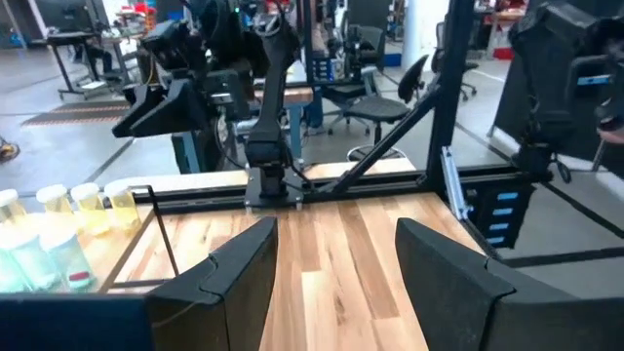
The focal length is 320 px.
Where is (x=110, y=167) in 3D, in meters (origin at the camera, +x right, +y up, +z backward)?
(-1.779, 0.095, -2.742)

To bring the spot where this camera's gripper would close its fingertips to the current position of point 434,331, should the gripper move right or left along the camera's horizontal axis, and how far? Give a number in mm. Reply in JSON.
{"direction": "right", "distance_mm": 21}

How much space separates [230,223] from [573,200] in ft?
7.90

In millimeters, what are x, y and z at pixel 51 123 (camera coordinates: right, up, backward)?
(-3260, 678, -3874)

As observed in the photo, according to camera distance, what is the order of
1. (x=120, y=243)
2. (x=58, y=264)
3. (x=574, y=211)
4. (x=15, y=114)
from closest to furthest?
(x=58, y=264) < (x=120, y=243) < (x=574, y=211) < (x=15, y=114)

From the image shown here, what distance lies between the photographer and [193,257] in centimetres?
55.5

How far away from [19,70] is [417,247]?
667.8cm

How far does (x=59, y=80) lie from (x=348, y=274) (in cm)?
626.7

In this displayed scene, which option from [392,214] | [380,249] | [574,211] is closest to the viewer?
[380,249]

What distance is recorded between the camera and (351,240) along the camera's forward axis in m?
0.58

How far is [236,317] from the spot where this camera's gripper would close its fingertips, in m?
0.05

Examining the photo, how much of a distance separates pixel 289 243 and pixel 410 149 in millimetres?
2412

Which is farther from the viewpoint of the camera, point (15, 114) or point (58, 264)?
point (15, 114)

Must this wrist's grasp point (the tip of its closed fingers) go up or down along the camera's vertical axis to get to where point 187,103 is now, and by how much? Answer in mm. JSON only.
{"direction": "up", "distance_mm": 102}

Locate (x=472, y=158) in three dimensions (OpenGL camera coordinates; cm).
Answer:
(134.5, 16.6, -267.0)

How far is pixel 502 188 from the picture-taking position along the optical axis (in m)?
0.71

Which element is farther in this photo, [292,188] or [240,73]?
[292,188]

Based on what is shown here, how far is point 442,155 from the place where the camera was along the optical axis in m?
0.66

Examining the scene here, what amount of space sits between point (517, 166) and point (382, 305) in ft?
1.73

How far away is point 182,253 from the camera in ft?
1.86

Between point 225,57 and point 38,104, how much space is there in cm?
527.4

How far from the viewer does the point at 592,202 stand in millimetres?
2079

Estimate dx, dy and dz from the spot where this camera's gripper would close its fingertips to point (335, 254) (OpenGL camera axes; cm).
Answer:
(2.8, -11.4, -43.9)

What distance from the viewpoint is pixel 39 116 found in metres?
4.10

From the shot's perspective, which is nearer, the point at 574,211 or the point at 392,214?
the point at 392,214

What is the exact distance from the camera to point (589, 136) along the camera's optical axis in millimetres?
2489

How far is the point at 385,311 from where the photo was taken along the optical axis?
441mm
